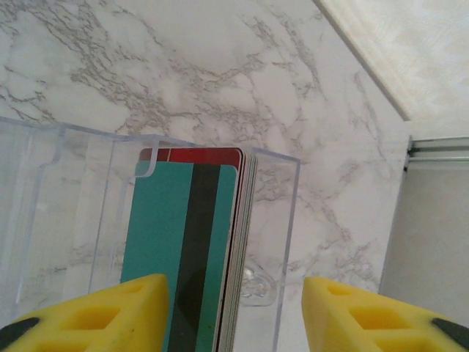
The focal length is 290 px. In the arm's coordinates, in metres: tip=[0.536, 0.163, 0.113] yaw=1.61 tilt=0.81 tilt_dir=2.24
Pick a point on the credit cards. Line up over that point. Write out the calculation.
Credit cards: pixel (187, 242)
Where the gripper would land: (236, 289)
Error right in the image ≈ -0.011 m
Error up in the image ≈ 0.015 m
Image right, in the arm's axes = (cos(yaw), sin(yaw)) = (cos(1.61), sin(1.61)) = (-0.039, 0.999)
Image up, in the arm's axes = (-sin(yaw), cos(yaw)) = (-0.999, -0.039)
Move = error right · image right + error up · image up = -0.011 · (-0.039, 0.999) + 0.015 · (-0.999, -0.039) = (-0.015, -0.012) m
Goal = tip + move = (0.536, 0.163) + (-0.015, -0.012) = (0.521, 0.151) m
Length of the move = √((-0.015)² + (-0.012)²) = 0.019 m
Lined up before the move (within 0.02 m)? 0.019 < 0.02, so yes
